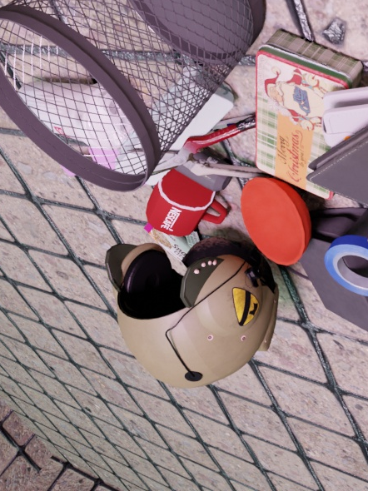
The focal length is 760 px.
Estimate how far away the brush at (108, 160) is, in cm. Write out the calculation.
Edge pixels: (60, 166), (145, 163)
Actual size across the line of sight ≈ 13.3 cm
Size in the image = √((145 - 60)² + (166 - 163)²) = 85 px
Depth = focal length × actual size / size in the image = 760 × 13.3 / 85 = 118.9 cm
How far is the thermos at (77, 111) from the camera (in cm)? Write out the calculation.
Edge pixels: (18, 90), (136, 137)
Actual size across the line of sight ≈ 18.6 cm
Size in the image = √((136 - 18)² + (137 - 90)²) = 127 px
Depth = focal length × actual size / size in the image = 760 × 18.6 / 127 = 111.3 cm
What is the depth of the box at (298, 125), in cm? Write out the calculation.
Edge pixels: (310, 40), (310, 193)
Actual size across the line of sight ≈ 17.9 cm
Size in the image = 193 - 40 = 153 px
Depth = focal length × actual size / size in the image = 760 × 17.9 / 153 = 88.9 cm
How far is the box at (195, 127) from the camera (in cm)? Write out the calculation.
Edge pixels: (118, 171), (232, 92)
Actual size across the line of sight ≈ 18.2 cm
Size in the image = √((232 - 118)² + (171 - 92)²) = 139 px
Depth = focal length × actual size / size in the image = 760 × 18.2 / 139 = 99.5 cm
